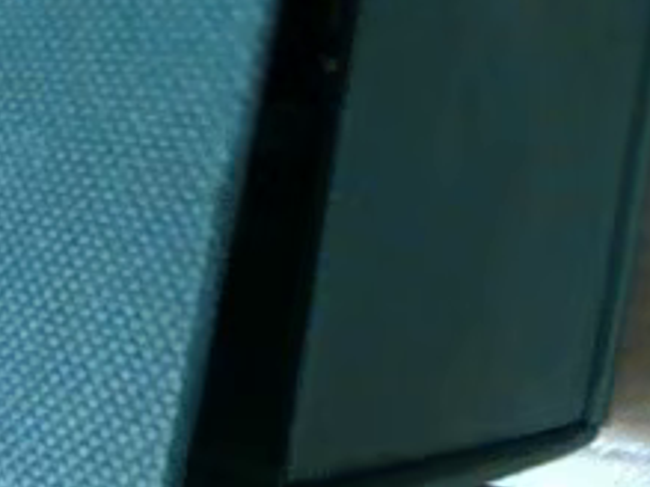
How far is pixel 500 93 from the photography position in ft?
0.32

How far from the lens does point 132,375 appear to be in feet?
0.23

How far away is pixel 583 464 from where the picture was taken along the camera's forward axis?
0.453 ft

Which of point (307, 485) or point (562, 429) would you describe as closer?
point (307, 485)

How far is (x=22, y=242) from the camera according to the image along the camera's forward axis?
78 mm

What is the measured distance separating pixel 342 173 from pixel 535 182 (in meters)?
0.04

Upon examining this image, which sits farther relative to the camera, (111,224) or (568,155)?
(568,155)

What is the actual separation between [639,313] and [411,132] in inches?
2.62

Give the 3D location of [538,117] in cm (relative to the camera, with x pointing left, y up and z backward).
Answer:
(-2.4, 1.4, -10.7)

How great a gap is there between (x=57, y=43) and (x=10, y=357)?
0.085 ft

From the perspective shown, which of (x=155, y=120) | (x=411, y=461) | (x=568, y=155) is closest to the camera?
(x=155, y=120)

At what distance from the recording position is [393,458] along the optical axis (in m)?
0.09

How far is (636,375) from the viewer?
0.445 ft

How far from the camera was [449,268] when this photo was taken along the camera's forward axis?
0.09 metres

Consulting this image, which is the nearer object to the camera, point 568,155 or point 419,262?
point 419,262

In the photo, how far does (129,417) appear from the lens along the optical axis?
0.227ft

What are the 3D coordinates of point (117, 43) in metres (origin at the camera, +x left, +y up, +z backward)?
(0.016, 0.016, -0.076)

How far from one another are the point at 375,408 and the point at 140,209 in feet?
0.09

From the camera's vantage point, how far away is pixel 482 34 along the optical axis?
9.3 centimetres

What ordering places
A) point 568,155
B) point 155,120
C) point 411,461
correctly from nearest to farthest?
point 155,120, point 411,461, point 568,155

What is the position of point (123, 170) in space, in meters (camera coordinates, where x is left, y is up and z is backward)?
(0.015, 0.006, -0.074)

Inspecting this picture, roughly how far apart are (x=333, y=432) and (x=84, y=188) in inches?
1.12

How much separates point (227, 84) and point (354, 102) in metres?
0.01
